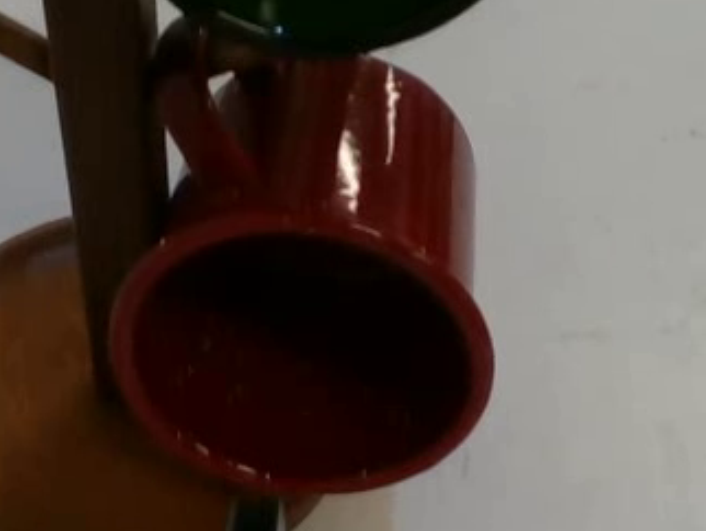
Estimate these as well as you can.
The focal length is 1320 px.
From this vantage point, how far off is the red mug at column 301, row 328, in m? around 0.41 m
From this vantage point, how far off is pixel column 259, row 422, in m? around 0.39 m
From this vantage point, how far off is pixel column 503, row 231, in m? around 0.51 m
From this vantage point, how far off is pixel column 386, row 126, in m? around 0.35 m
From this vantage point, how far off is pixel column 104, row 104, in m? around 0.32 m
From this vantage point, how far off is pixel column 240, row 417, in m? around 0.38 m
